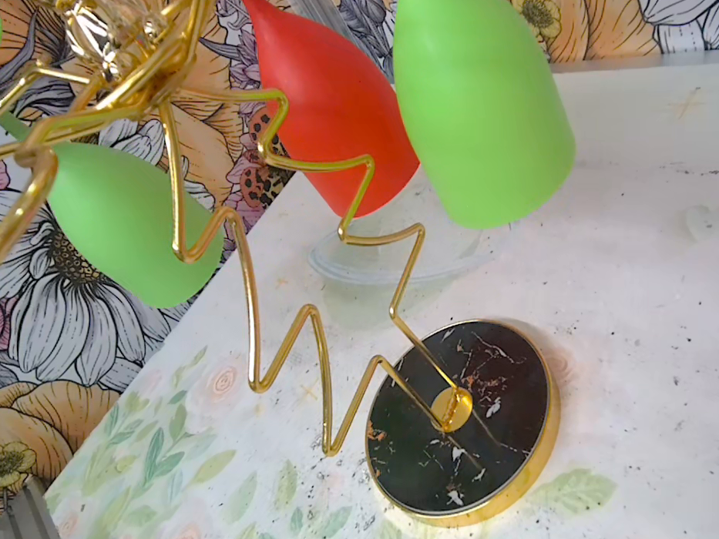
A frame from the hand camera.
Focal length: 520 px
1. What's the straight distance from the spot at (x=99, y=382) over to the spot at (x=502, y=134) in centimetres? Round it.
Approximately 69 cm.
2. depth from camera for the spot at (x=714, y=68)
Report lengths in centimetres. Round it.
Approximately 46 cm.
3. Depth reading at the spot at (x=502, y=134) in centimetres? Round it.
Approximately 25 cm.
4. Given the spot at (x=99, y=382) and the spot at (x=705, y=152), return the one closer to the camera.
The spot at (x=705, y=152).
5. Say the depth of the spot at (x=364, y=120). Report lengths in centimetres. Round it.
Approximately 34 cm.
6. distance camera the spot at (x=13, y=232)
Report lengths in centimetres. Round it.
Approximately 12 cm.
